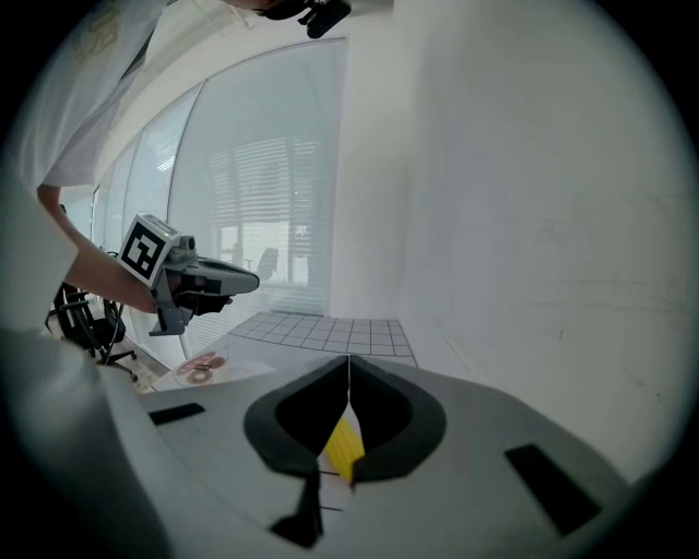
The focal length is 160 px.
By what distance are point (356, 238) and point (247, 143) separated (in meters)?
0.71

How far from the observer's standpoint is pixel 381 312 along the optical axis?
2.104ft

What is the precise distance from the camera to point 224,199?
2.082ft

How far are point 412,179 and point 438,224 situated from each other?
0.980 ft

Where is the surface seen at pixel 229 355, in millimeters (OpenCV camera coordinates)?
(-328, 218, 369)

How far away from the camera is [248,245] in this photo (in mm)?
659

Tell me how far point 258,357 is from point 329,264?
40.2 cm

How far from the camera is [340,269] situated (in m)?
0.63

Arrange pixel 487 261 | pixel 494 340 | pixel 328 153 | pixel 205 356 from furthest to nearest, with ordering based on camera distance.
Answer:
pixel 328 153 > pixel 205 356 > pixel 487 261 > pixel 494 340

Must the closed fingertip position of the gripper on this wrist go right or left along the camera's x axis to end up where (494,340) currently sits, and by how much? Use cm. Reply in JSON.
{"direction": "right", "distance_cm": 17.7}

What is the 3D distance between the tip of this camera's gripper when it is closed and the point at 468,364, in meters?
0.21

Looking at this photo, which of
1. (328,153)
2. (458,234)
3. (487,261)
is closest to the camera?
(487,261)

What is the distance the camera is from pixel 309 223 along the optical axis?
2.033 feet

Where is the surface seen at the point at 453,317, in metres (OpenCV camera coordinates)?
(0.179, 0.070, 0.250)

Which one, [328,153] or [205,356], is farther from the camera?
[328,153]

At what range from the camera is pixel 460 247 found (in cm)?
24.8

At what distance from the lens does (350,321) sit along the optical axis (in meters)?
0.62

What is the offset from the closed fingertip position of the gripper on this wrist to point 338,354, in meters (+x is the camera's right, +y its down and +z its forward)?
(-0.024, 0.159, 0.315)

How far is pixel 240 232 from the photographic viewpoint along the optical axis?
0.65 m

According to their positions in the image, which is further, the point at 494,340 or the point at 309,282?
the point at 309,282

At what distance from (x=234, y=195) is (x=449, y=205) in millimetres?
843

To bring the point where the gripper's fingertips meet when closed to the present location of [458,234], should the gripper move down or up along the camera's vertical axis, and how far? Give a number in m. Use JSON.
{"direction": "up", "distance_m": 0.128}

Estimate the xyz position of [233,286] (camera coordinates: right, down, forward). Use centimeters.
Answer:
(-15.0, 1.3, 18.7)

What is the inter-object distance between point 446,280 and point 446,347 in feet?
0.42

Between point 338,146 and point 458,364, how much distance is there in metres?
0.77

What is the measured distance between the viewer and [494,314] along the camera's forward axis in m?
0.16

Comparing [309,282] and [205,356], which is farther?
[309,282]
